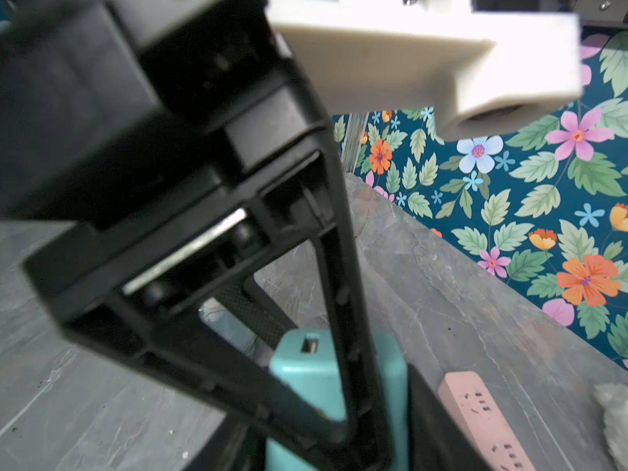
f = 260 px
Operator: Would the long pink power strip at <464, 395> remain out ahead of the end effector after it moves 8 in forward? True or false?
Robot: False
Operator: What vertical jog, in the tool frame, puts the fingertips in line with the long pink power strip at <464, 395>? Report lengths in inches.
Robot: 7 down
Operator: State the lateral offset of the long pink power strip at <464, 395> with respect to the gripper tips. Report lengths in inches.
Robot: 5 to the right
